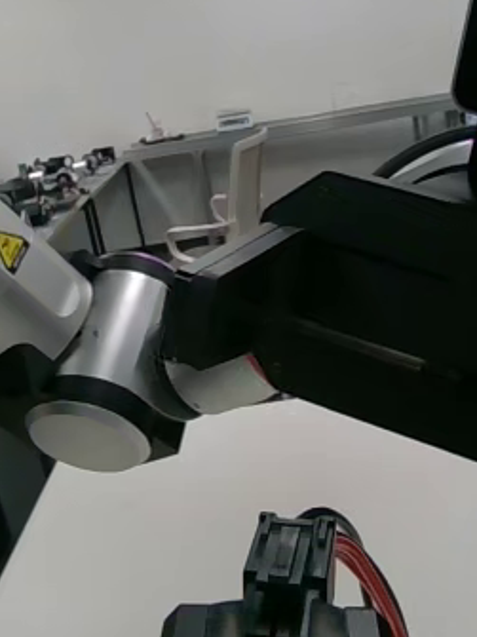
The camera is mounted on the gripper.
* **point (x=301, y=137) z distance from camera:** 483 centimetres
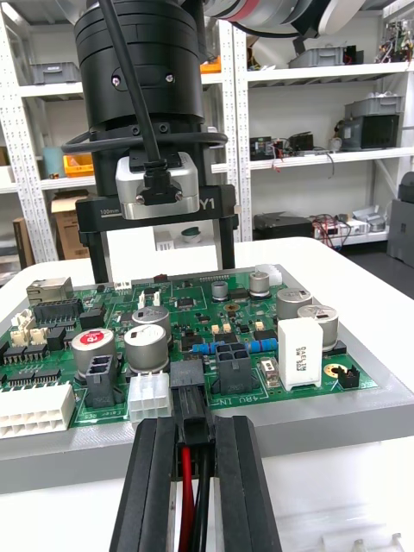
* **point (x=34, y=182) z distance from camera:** 226 centimetres
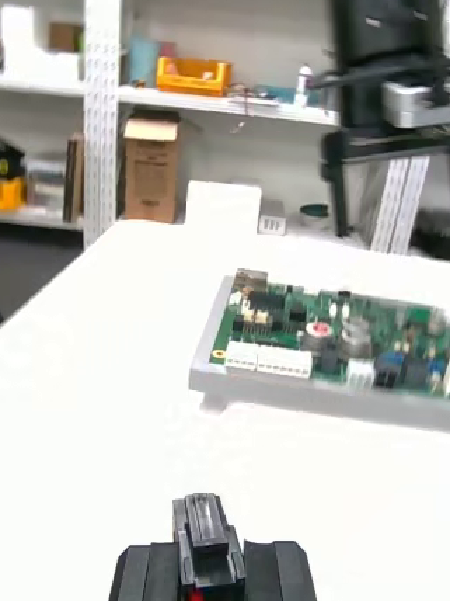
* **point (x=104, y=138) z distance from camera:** 263 centimetres
